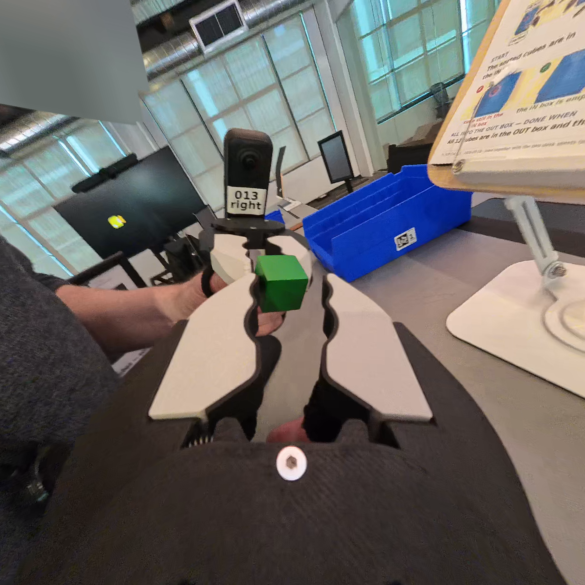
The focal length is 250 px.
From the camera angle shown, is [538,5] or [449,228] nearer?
[538,5]

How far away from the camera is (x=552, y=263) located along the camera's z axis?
0.274 meters

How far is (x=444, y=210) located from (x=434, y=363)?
18.18 inches

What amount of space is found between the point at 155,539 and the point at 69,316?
28.1cm

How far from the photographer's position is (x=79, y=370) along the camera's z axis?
0.213 meters

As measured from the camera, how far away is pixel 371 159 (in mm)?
4928

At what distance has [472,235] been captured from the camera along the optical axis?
43.4 centimetres

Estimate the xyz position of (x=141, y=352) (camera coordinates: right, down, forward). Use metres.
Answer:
(-0.383, 0.153, 0.623)

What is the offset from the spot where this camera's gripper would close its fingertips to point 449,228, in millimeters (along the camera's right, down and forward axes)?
(300, -113, 324)

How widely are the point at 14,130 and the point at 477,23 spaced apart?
7485mm

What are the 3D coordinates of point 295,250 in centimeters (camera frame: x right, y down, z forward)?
(0.2, -3.3, 19.4)

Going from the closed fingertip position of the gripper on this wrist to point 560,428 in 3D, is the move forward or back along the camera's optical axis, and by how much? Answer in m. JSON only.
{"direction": "forward", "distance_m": 0.046}

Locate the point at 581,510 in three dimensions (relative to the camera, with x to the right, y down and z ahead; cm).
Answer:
(18.4, 13.9, 15.6)

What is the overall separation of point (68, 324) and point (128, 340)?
104 millimetres

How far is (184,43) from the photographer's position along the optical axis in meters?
3.295

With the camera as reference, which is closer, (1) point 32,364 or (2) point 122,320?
(1) point 32,364

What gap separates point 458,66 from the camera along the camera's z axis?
182.18 inches

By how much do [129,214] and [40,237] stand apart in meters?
2.288

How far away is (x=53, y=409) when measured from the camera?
0.182 m

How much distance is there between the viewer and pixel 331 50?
162.21 inches

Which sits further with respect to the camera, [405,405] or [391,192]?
[391,192]

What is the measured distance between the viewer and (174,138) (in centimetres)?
430.1

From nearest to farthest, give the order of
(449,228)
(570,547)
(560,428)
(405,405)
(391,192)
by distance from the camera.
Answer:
(405,405)
(570,547)
(560,428)
(449,228)
(391,192)

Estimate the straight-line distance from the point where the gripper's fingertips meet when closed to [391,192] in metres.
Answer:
0.576

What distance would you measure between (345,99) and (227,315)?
565.3 cm

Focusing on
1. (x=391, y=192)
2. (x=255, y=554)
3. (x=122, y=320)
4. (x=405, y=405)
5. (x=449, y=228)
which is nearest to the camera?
(x=255, y=554)

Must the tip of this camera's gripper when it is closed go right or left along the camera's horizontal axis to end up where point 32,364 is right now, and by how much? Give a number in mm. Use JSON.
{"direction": "left", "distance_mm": 192}
